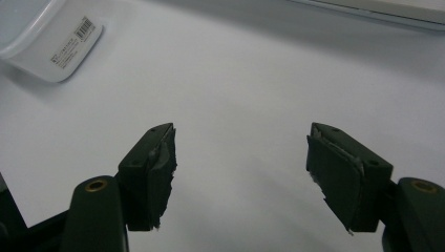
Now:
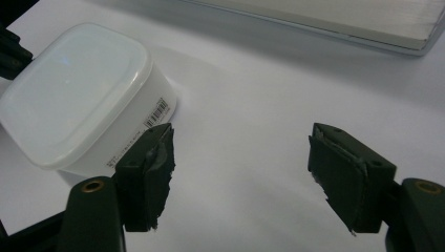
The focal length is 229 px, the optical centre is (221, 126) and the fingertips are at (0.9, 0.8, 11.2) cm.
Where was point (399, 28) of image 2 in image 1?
[429, 1]
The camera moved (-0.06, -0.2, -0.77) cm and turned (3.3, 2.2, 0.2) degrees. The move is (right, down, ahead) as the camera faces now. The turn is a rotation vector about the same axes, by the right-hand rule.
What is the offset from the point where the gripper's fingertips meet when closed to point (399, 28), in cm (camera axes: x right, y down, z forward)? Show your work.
Match in image 1: (429, 1)
Lens distortion: small
Without the rotation = (429, 1) rotated by (-3.3, -2.2, -0.2) degrees = (408, 21)
Disparity in x = 408 - 399 = 9 px, too small to triangulate
Depth ~ 17.2 cm
Right of the camera = (x - centre x) * depth / focal length = (399 - 221) * 17.2 / 229 = 13.4 cm
Down from the camera = (y - centre y) * depth / focal length = (28 - 126) * 17.2 / 229 = -7.4 cm
Offset = (right, down, depth) - fingertips = (13.4, -7.4, 17.2) - (0.9, 0.8, 11.2) = (12.5, -8.2, 6.0) cm
Between the fingers? no
